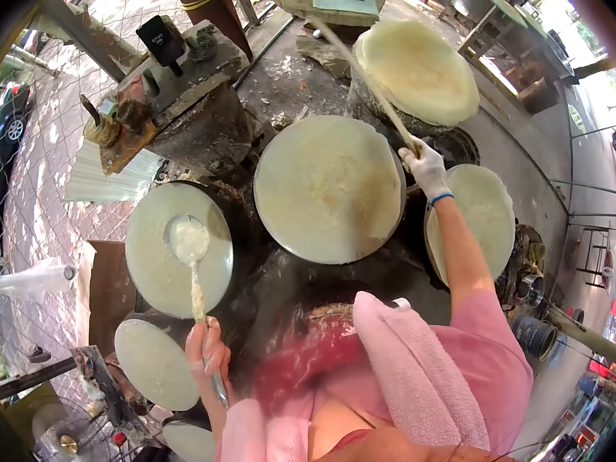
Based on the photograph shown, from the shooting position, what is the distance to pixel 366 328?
0.986 ft

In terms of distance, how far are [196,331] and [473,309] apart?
0.429m

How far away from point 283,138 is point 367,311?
46.4 centimetres

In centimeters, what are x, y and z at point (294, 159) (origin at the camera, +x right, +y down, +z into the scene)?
(-3.4, -18.1, 57.8)

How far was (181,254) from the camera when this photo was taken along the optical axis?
0.386 metres

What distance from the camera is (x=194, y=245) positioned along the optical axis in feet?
1.249

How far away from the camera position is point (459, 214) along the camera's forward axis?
15.28 inches

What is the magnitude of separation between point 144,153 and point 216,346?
3.806ft

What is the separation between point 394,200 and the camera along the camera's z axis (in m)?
0.575

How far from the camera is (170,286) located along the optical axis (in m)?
0.571

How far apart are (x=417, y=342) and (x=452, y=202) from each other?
0.295 m

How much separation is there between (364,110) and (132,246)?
88.6 centimetres

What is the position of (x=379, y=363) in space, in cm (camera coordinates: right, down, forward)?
(8.1, 14.6, 22.6)

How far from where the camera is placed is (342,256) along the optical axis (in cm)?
57.6

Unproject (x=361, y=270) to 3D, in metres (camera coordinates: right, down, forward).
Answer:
(0.304, 0.224, 1.322)

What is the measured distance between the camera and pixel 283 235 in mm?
575

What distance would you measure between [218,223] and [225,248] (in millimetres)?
65

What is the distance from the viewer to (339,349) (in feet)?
0.939
